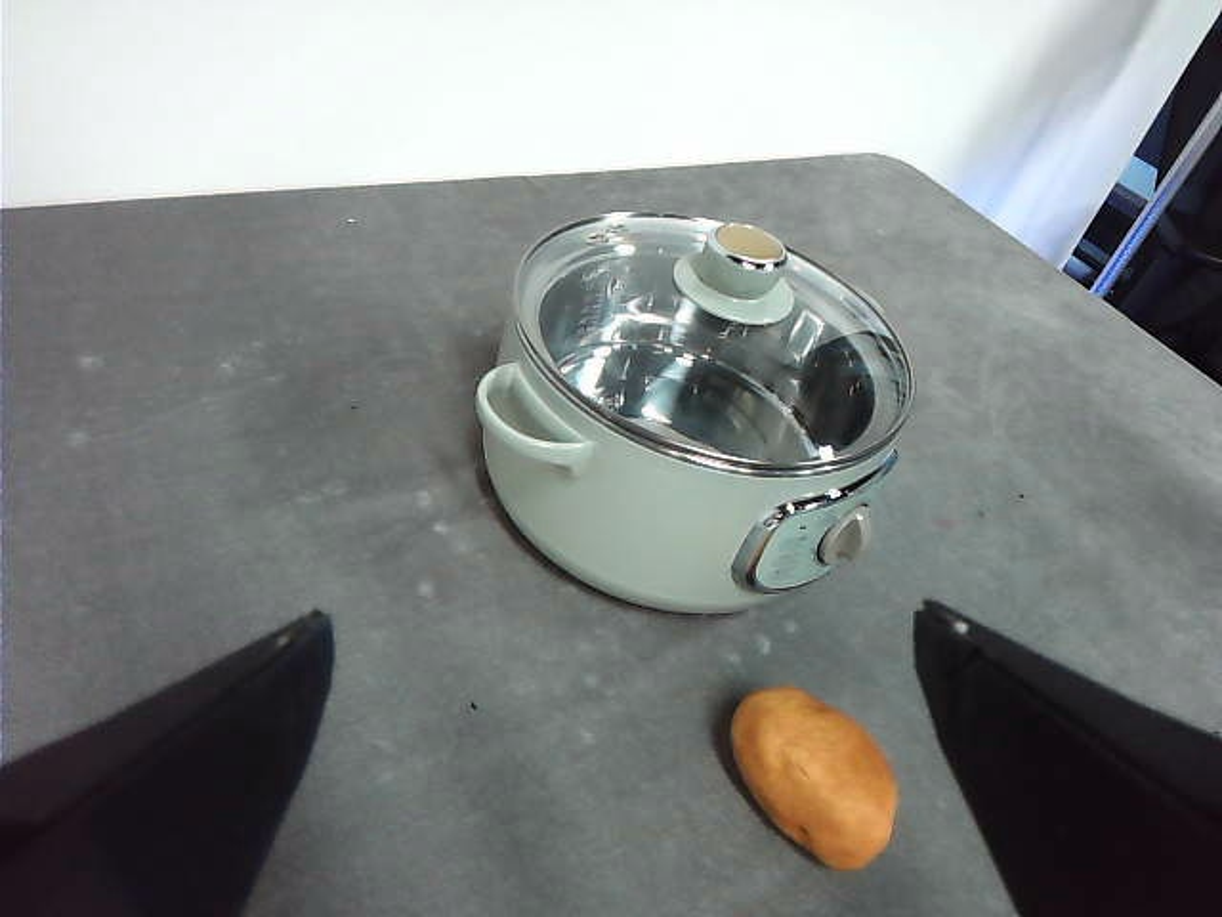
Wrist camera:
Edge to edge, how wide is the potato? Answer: 6.3 cm
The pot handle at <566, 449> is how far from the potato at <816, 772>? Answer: 19.5 cm
